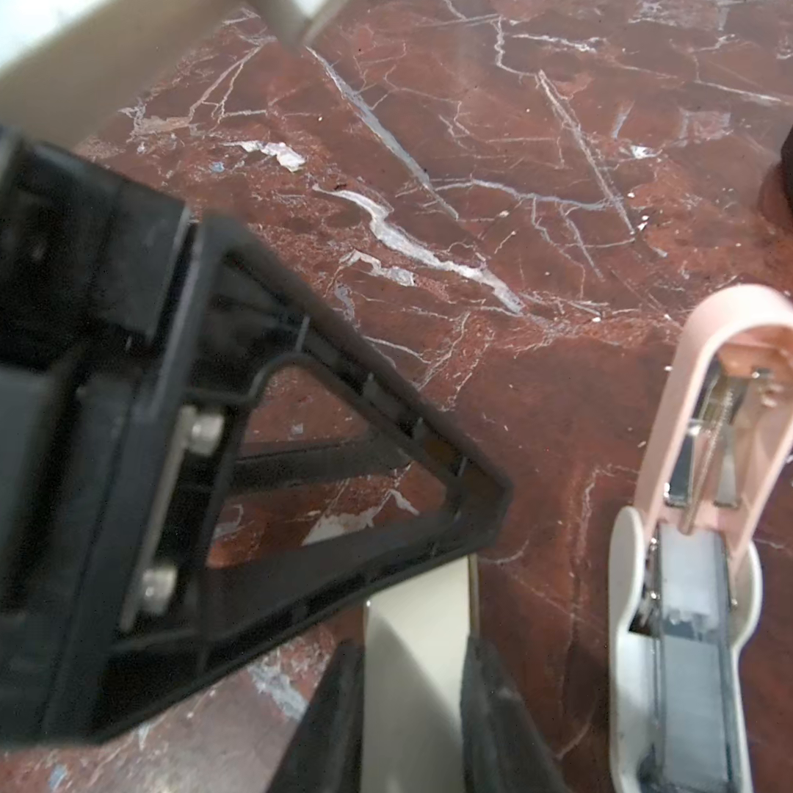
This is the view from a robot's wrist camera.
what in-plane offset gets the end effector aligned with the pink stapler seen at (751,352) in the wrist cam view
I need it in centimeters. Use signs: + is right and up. (6.8, 4.8)
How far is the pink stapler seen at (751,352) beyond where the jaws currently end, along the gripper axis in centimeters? 2.6
